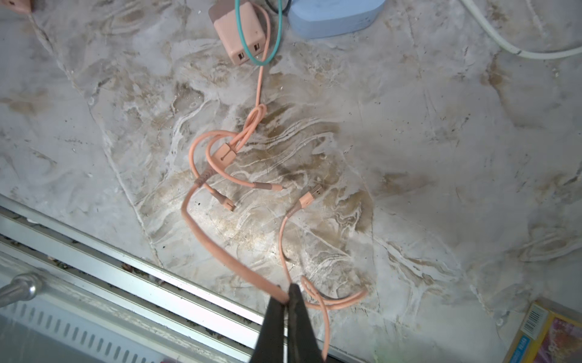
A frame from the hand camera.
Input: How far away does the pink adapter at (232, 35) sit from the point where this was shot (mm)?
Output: 195 mm.
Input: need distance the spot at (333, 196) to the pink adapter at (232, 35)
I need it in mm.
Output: 182 mm.
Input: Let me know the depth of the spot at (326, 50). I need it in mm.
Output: 218 mm.
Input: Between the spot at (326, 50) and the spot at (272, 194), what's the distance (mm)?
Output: 156 mm.
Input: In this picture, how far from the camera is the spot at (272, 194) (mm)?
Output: 228 mm.
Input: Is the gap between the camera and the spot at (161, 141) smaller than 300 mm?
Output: Yes.
